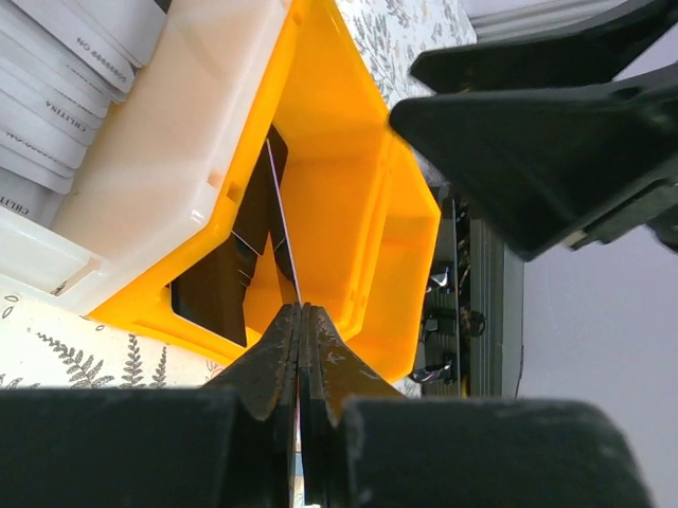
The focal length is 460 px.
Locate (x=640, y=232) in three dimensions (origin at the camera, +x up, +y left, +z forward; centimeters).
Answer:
(3.1, -43.8, 68.8)

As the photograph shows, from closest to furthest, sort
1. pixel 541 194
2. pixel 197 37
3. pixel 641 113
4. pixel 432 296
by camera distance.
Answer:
pixel 641 113 → pixel 541 194 → pixel 197 37 → pixel 432 296

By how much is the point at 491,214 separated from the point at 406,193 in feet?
0.590

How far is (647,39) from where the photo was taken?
19.9cm

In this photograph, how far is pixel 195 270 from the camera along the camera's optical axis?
0.204m

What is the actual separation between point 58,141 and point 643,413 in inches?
31.07

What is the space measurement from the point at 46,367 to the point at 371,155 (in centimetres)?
21.0

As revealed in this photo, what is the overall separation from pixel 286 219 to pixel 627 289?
612 mm

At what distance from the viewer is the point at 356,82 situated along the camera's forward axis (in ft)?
0.858

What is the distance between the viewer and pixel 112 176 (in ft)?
0.588

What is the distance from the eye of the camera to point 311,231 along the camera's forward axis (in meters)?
0.282

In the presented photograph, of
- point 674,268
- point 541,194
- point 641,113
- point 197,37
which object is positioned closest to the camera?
point 641,113

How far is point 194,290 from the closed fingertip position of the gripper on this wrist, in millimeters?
72

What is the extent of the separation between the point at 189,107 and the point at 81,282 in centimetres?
7.9

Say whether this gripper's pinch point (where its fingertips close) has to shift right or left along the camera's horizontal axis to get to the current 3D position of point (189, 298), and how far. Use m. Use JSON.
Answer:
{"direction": "left", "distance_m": 0.053}

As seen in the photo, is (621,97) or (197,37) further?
(197,37)

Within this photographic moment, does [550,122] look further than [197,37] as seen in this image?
No

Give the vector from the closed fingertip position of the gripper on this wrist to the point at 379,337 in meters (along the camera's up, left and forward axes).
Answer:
(-0.046, -0.044, 0.215)

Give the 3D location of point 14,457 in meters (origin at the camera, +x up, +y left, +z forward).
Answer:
(-0.014, 0.022, 0.029)

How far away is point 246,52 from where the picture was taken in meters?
0.179

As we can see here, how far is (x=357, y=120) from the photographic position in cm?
28.9

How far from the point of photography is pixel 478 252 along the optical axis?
540 mm

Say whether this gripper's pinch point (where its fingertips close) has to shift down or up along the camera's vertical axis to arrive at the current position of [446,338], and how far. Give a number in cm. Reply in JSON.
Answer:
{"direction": "down", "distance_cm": 8.5}

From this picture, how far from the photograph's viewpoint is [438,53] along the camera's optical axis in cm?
22.3

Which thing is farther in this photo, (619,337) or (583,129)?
(619,337)

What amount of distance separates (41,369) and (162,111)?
120mm

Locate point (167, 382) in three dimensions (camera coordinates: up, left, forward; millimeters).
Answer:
(-70, 94, 242)
